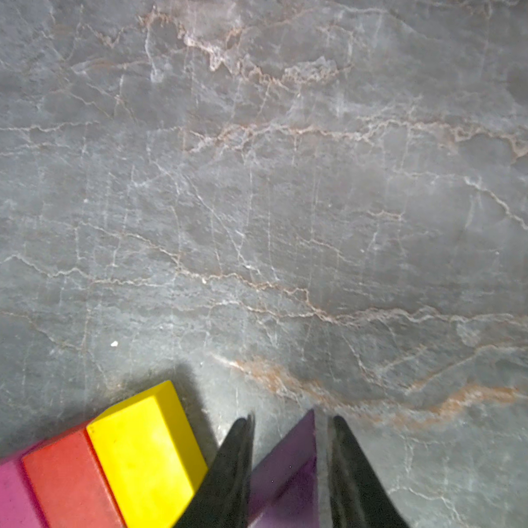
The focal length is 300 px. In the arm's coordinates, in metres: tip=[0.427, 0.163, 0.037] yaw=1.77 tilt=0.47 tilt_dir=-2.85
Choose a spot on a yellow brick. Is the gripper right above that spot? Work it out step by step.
Yellow brick: at (145, 452)
Where the gripper would land: (294, 394)
Offset right in the picture ≈ -0.055 m
Offset up in the picture ≈ -0.016 m
Picture right, in the arm's axes = (cos(yaw), sin(yaw)) = (cos(1.77), sin(1.77)) = (-0.198, 0.980)
Picture up, in the arm's axes = (-sin(yaw), cos(yaw)) = (-0.980, -0.198)
Move = offset right × picture right + offset up × picture up = -0.055 × (-0.198, 0.980) + (-0.016) × (-0.980, -0.198) = (0.027, -0.051) m
New position = tip + move = (0.427, 0.163) + (0.027, -0.051) = (0.454, 0.112) m
Length of the move = √(0.027² + (-0.051)²) = 0.058 m
Lined up (within 0.02 m)? 0.058 ≥ 0.02, so no
